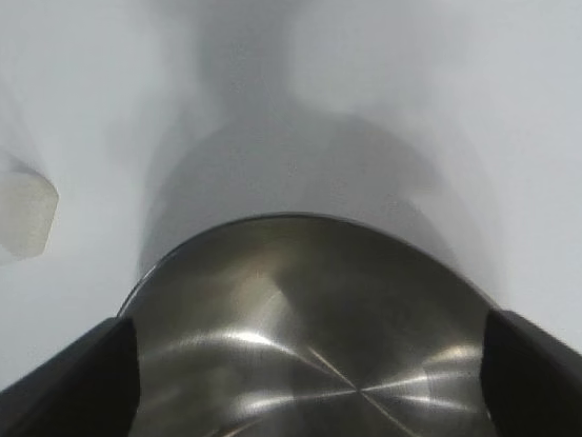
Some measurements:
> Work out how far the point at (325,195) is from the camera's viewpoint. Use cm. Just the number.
31
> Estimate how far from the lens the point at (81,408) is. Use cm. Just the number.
9
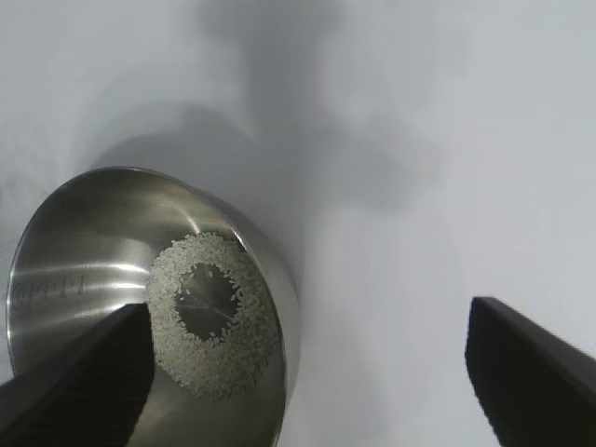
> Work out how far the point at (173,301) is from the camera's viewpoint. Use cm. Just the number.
35
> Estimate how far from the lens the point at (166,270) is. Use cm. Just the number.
35
